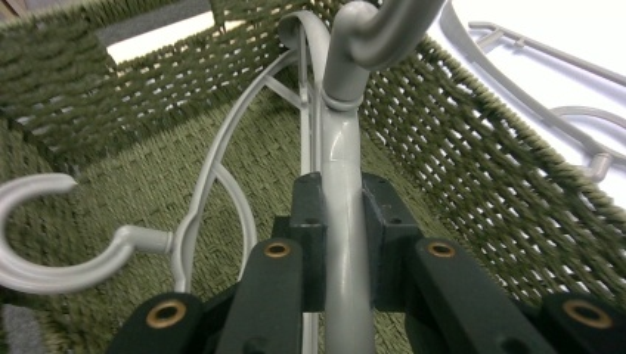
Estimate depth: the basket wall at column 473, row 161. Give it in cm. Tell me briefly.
Along the camera's viewing axis, the basket wall at column 473, row 161 is 20.5 centimeters out.
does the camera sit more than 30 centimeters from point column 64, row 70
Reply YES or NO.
NO
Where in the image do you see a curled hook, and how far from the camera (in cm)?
column 56, row 280, 13.5 centimeters
